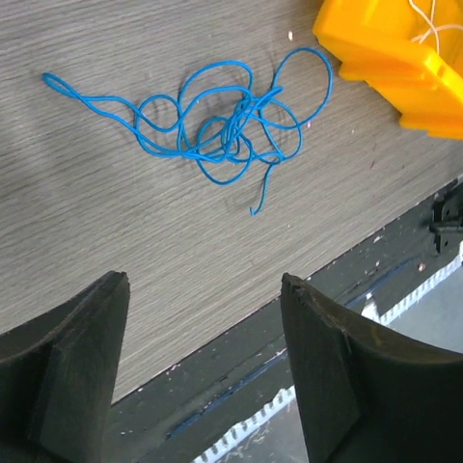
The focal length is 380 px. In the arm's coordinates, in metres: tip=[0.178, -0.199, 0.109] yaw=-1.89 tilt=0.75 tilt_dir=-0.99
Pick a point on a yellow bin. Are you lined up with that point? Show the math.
Yellow bin: at (404, 58)
Going straight down, the gripper lands at: (124, 221)
Gap right in the picture ≈ 0.141 m
Gap up in the picture ≈ 0.092 m
Picture right, in the arm's axes = (cos(yaw), sin(yaw)) = (cos(-1.89), sin(-1.89)) = (-0.314, -0.949)
Picture up, in the arm's axes = (-sin(yaw), cos(yaw)) = (0.949, -0.314)
Move = gap right · picture right + gap up · picture up = 0.141 · (-0.314, -0.949) + 0.092 · (0.949, -0.314) = (0.043, -0.163) m
Goal = tip + move = (0.178, -0.199) + (0.043, -0.163) = (0.221, -0.362) m
Length of the move = √(0.043² + (-0.163)²) = 0.169 m
Lined up (within 0.02 m)? 0.169 ≥ 0.02, so no
